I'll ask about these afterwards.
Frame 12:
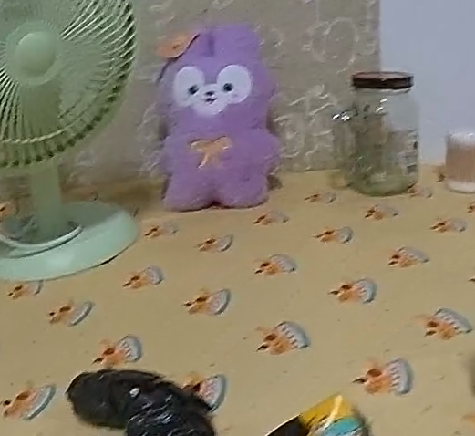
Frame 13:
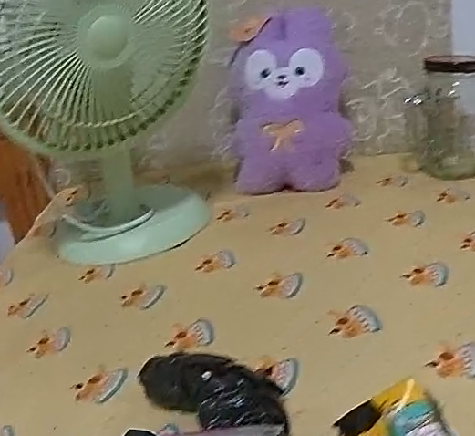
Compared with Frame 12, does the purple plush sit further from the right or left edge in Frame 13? left
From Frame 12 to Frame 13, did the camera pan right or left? left
